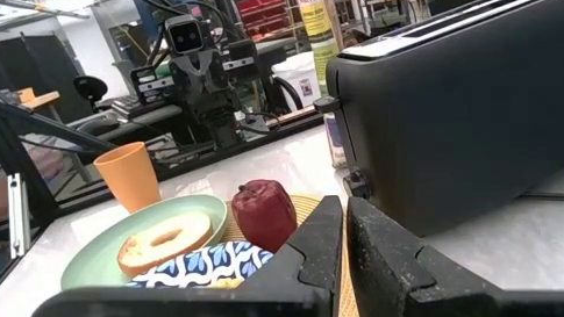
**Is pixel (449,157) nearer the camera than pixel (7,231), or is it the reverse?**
It's pixel (449,157).

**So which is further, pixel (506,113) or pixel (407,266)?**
Pixel (506,113) is more distant.

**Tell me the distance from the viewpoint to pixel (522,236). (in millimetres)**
Depth: 319 millimetres.

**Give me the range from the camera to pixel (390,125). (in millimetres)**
I'd say 316 millimetres.

